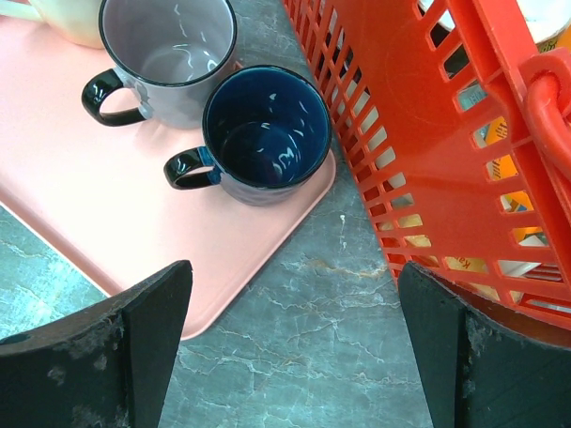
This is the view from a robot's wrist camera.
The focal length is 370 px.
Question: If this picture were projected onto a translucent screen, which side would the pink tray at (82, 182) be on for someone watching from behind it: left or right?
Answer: Right

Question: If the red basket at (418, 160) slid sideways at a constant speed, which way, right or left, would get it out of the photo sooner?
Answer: Right

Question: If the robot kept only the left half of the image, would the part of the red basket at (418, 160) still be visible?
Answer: No

